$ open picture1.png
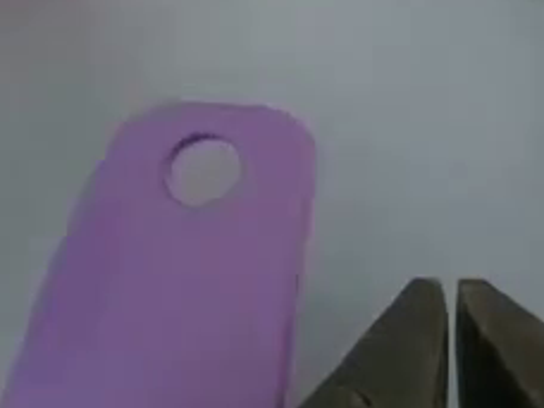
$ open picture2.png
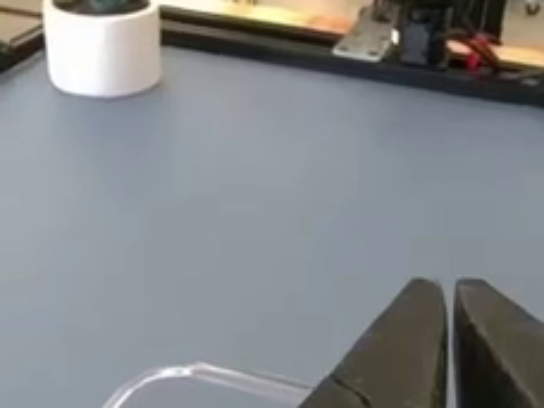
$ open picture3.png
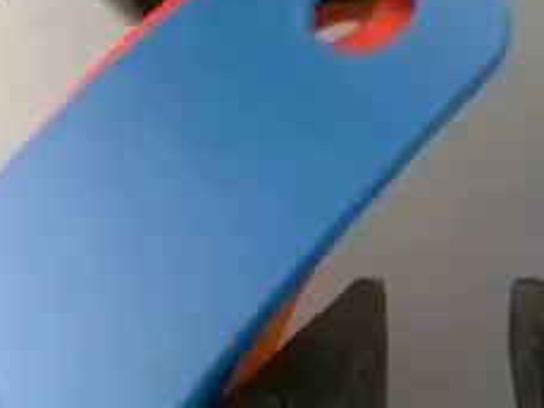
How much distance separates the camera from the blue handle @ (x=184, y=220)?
8.3 cm
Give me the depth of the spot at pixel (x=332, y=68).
8.4 cm
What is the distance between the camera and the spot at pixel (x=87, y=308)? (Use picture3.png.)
8.4 cm
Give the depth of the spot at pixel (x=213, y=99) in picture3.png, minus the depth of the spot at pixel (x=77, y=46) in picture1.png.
-9.0 cm
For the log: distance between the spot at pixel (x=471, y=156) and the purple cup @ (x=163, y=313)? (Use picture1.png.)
7.0 cm
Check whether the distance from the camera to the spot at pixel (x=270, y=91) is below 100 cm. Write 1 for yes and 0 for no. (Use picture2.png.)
1
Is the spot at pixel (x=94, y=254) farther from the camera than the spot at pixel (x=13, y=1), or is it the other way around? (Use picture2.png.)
the spot at pixel (x=13, y=1)
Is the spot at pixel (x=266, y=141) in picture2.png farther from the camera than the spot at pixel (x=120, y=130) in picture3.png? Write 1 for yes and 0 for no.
1
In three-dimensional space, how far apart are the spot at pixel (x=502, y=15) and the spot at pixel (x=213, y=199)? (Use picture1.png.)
7.2 cm
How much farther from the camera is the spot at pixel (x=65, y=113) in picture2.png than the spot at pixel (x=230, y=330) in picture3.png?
61.1 cm
